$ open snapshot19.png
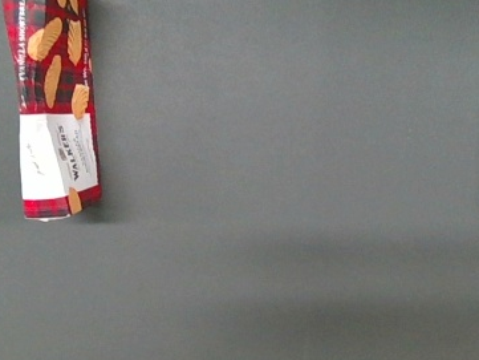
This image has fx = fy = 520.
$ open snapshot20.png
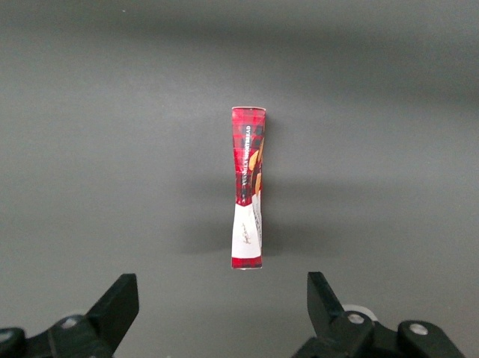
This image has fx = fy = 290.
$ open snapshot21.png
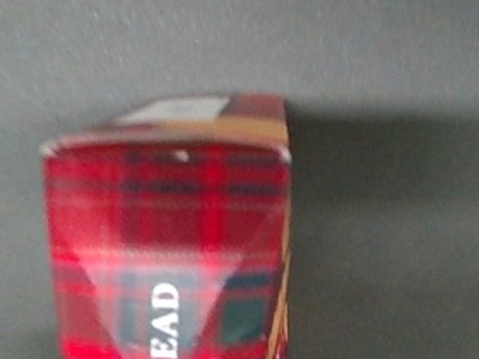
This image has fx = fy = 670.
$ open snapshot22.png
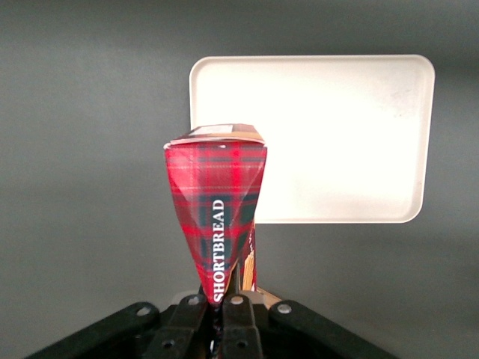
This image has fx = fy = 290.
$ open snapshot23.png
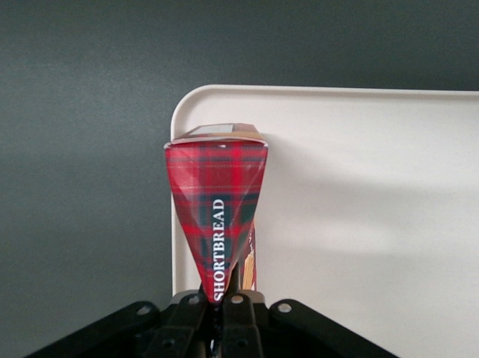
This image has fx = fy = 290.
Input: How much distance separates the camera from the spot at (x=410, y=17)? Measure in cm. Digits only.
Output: 21.9
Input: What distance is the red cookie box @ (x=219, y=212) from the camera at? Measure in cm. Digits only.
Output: 11.7
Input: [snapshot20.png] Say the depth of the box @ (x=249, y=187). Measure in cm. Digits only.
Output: 36.4
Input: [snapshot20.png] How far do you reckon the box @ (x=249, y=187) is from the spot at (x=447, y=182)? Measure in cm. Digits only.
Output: 33.7
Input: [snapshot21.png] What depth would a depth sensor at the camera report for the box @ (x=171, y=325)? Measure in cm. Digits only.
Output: 11.3
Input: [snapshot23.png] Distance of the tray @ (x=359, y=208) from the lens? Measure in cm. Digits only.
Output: 23.8
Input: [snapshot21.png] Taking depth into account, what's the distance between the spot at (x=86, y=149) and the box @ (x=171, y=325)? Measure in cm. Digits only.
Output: 3.4
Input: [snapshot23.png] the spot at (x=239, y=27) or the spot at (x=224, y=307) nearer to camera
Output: spot at (x=224, y=307)
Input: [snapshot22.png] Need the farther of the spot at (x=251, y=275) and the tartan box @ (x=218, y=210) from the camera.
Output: spot at (x=251, y=275)
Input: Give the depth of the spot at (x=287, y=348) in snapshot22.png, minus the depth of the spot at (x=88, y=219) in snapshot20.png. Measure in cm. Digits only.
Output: -37.8
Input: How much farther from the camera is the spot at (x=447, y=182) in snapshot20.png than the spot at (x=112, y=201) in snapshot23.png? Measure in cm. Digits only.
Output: 21.6
